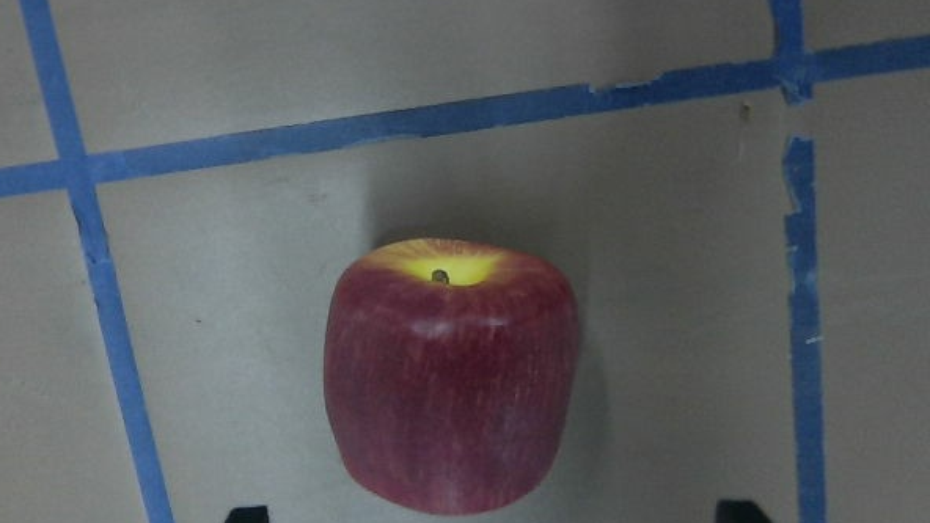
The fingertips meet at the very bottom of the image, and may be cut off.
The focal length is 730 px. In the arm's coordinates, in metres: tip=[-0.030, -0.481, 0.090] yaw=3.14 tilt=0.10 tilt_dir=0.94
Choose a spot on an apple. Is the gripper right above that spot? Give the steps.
Apple: pixel (450, 362)
Where the gripper would land: (486, 457)
Gap right in the image ≈ -0.009 m
Gap up in the image ≈ 0.027 m
Image right, in the arm's axes = (cos(yaw), sin(yaw)) = (cos(3.14), sin(3.14)) = (-1.000, 0.002)
Image up, in the arm's axes = (-sin(yaw), cos(yaw)) = (-0.002, -1.000)
Move = gap right · image right + gap up · image up = -0.009 · (-1.000, 0.002) + 0.027 · (-0.002, -1.000) = (0.009, -0.027) m
Target = tip + move = (-0.030, -0.481) + (0.009, -0.027) = (-0.021, -0.508) m
Length of the move = √(0.009² + (-0.027)²) = 0.028 m
Lined up (within 0.02 m)? 0.028 ≥ 0.02, so no
